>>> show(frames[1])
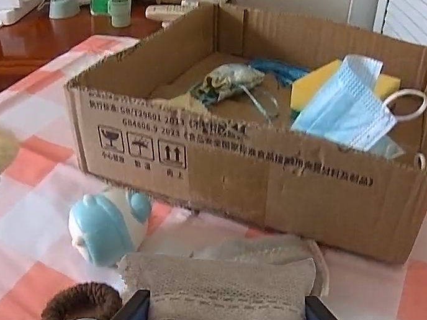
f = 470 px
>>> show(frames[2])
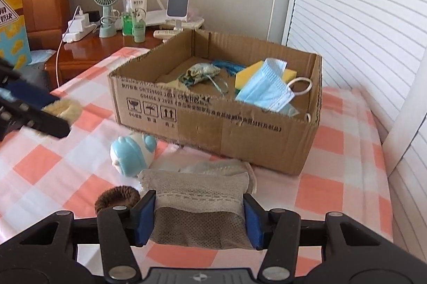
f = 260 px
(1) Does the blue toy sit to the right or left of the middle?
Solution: Left
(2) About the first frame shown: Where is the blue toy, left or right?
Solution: Left
